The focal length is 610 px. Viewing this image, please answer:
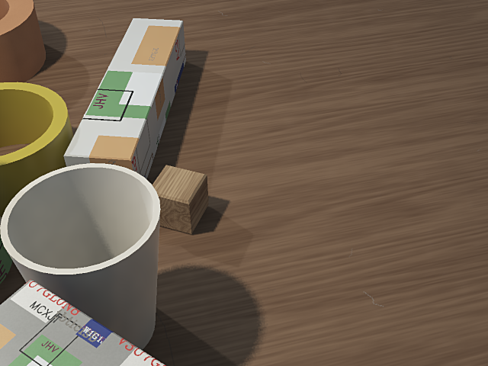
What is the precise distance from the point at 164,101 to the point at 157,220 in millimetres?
206

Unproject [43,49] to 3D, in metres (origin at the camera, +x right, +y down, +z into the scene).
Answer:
(-0.177, -0.117, 0.538)

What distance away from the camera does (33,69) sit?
52.1 centimetres

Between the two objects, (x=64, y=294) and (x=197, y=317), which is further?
(x=197, y=317)

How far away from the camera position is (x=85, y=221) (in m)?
0.318

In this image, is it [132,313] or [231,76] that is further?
[231,76]

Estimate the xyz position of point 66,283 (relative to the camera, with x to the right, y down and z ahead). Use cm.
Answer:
(-7.4, 4.2, 25.5)

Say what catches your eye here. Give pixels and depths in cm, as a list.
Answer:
- box (133,98): 42.8 cm

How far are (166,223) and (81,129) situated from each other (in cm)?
8.6

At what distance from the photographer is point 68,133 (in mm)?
399

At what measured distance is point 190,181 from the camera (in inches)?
14.97

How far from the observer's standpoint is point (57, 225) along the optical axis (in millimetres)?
310

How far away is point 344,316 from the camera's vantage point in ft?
1.113

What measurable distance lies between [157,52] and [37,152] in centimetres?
14.5

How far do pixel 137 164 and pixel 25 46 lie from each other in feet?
0.611

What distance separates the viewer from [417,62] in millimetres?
541

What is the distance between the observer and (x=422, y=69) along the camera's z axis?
0.533m
